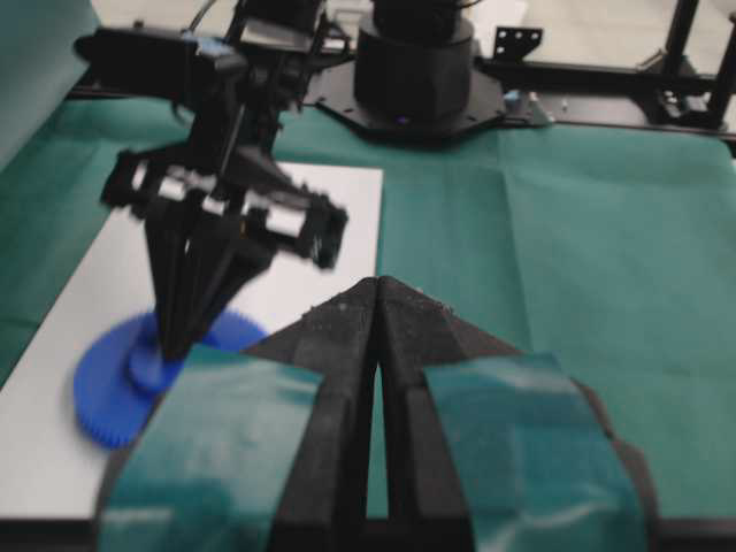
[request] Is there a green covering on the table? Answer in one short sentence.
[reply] Yes, the table has a green covering.
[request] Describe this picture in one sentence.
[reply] A black robot arm reaches down to a round blue toothed part on a white board, on a table covered in green cloth, with another gripper's dark fingers in the foreground.
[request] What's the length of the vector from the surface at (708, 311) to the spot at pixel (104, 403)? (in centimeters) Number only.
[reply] 38.6
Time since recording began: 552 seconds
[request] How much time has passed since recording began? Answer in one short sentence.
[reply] 552 seconds have passed since recording began.
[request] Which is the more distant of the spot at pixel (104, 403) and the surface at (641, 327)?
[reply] surface at (641, 327)
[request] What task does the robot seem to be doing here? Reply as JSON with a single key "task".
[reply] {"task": "handling a round blue toothed part on a white board"}
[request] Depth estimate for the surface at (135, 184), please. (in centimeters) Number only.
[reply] 38.4
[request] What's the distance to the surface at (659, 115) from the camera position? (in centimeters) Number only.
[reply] 73.2
